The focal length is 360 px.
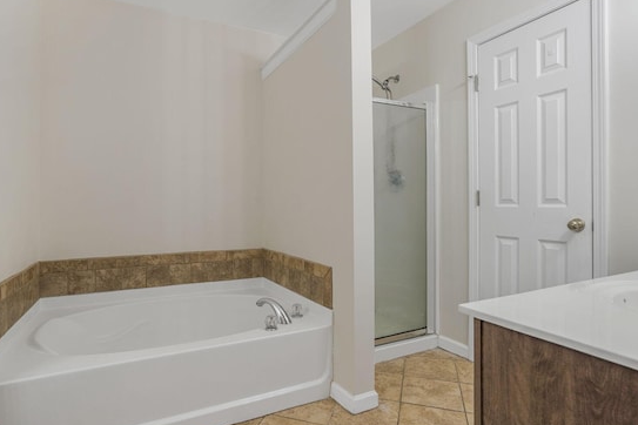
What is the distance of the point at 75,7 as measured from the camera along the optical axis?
220cm

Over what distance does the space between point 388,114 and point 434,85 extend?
43 centimetres

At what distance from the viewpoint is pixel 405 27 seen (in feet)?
9.02

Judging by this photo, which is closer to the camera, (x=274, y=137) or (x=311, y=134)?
(x=311, y=134)

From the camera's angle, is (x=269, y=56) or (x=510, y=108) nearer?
(x=510, y=108)

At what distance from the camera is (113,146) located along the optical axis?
2.34m

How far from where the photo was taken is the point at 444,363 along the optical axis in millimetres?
2374

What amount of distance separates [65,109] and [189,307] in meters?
1.52

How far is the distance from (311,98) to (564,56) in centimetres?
132

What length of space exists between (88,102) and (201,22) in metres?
1.00

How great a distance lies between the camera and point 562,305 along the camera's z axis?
92 centimetres

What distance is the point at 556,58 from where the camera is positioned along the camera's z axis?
6.20ft

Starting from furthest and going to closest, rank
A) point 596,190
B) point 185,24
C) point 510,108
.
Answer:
point 185,24, point 510,108, point 596,190

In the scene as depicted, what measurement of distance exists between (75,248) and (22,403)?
116 cm

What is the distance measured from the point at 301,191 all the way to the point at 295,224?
230 millimetres

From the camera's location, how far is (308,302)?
2178 millimetres

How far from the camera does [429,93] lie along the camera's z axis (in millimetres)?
2598

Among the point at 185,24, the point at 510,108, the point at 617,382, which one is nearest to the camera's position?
the point at 617,382

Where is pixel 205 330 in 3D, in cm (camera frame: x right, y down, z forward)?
(-79, 81, 247)

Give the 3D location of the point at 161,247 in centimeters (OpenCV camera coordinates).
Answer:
(-113, 24, 252)

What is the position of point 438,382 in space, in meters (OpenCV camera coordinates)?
(0.68, 0.97, 2.12)

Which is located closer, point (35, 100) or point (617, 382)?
point (617, 382)

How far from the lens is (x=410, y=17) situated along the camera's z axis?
102 inches
